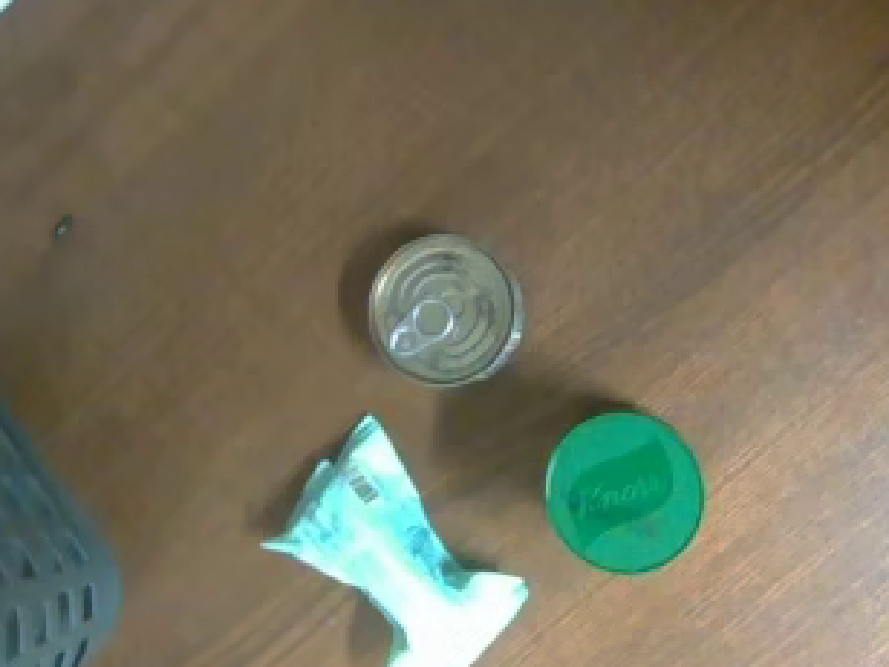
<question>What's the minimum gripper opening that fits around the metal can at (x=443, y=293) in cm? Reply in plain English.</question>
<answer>8 cm, roughly.</answer>
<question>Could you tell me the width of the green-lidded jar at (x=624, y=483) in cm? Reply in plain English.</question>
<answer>Probably around 6 cm.</answer>
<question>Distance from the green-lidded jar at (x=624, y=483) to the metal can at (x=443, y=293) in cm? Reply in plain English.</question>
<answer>Close to 13 cm.</answer>
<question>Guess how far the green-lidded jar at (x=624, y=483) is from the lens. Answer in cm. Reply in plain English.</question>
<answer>39 cm from the camera.</answer>
